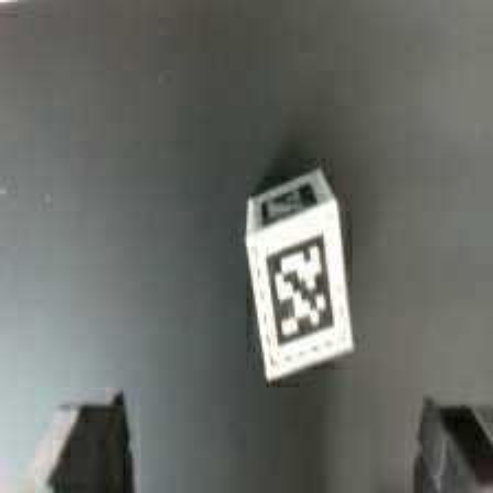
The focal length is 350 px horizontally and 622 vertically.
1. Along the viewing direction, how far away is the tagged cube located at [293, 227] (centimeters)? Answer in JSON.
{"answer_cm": 11.4}
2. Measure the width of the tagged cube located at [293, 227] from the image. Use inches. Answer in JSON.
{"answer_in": 1.2}
